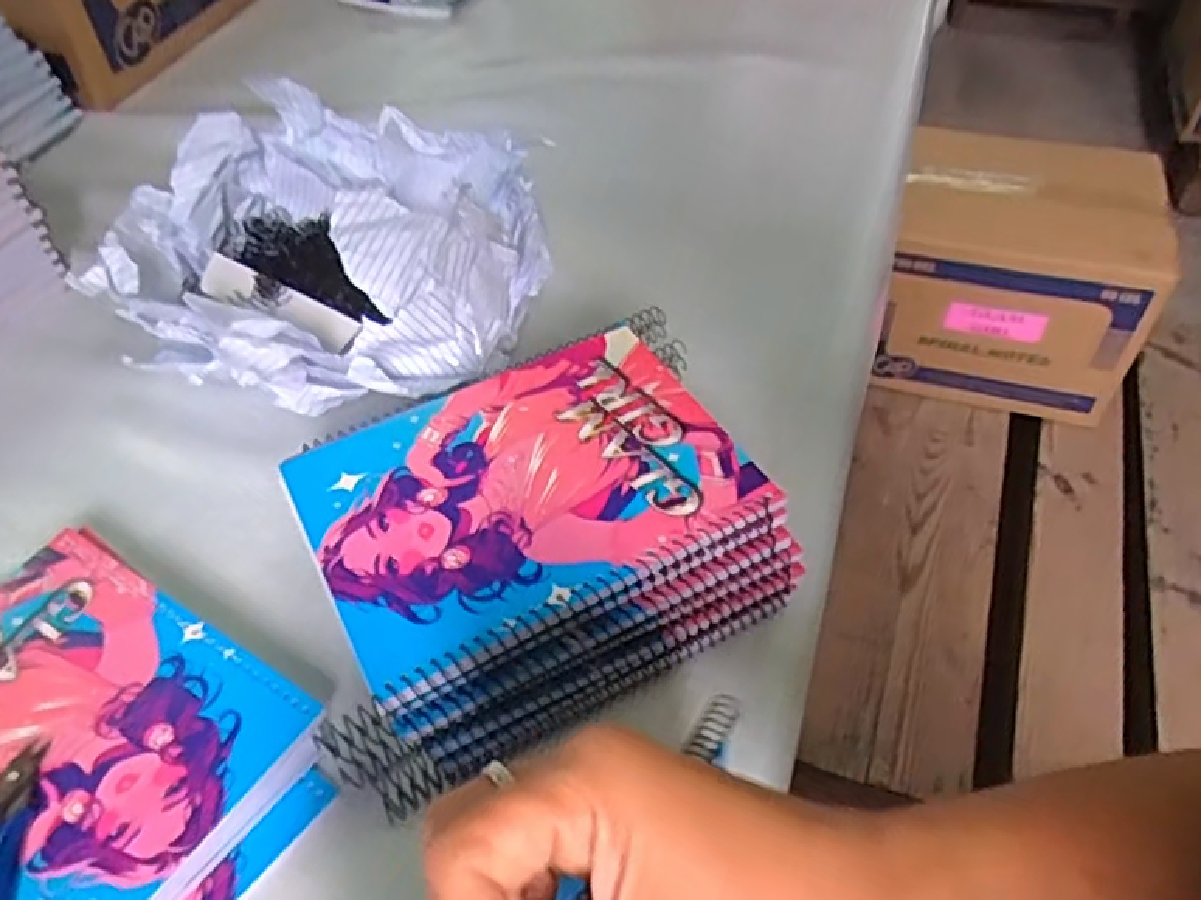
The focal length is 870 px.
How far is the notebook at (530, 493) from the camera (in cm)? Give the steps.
Edge pixels: (328, 591), (717, 423)
Actual span ≈ 20.1 cm
Apparent span = √((717 - 328)² + (591 - 423)²) = 424 px
Depth = focal length · actual span / apparent span = 870 · 20.1 / 424 = 41.2 cm
